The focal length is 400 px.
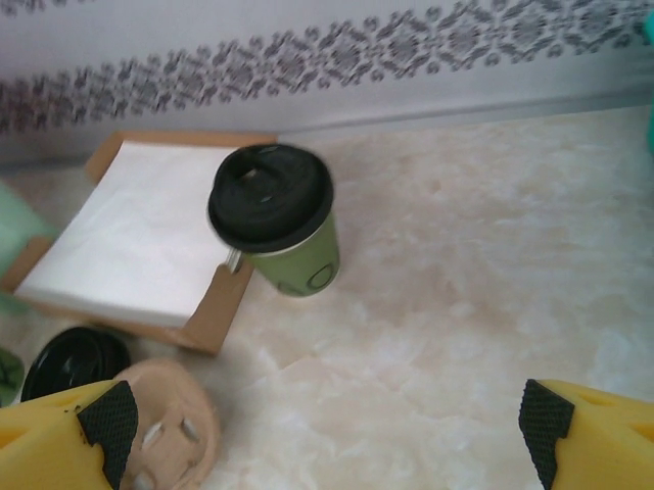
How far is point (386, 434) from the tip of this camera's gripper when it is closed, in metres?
0.211

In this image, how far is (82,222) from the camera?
1.335ft

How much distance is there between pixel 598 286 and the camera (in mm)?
303

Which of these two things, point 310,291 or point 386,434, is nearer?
point 386,434

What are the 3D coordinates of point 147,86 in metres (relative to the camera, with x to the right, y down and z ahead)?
(-0.210, -0.191, 0.467)

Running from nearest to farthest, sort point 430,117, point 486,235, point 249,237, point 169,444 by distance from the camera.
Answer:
point 249,237, point 169,444, point 486,235, point 430,117

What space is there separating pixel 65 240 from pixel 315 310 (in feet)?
0.863

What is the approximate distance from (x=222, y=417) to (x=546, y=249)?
11.50 inches

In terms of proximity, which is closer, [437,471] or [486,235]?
[437,471]

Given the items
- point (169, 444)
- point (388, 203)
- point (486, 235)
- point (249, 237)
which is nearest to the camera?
point (249, 237)

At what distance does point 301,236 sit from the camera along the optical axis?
254 mm

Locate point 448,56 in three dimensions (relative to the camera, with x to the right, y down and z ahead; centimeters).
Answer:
(12.5, -19.9, 41.2)

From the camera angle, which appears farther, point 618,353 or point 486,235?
point 486,235

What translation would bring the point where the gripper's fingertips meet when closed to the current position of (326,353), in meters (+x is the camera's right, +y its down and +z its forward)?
(-0.001, 0.047, 0.226)

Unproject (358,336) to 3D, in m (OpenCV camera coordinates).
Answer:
(0.025, 0.070, 0.322)

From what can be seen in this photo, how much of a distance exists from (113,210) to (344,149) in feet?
0.816

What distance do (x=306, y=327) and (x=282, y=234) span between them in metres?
0.114

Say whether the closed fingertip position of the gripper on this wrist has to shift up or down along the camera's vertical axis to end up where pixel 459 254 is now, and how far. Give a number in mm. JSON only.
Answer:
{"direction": "up", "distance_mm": 31}

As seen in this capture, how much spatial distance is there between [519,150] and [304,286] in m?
0.253

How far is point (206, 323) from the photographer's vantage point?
0.314 metres

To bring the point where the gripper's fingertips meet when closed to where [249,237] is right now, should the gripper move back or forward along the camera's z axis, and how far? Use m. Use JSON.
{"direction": "forward", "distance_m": 0.160}

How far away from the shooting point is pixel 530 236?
33.9 cm

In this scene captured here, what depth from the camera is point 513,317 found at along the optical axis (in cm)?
30.4

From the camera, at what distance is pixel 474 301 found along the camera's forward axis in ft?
1.041

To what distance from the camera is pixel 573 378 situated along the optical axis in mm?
273

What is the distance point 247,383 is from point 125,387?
0.792 ft

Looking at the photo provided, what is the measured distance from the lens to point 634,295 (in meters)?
0.294
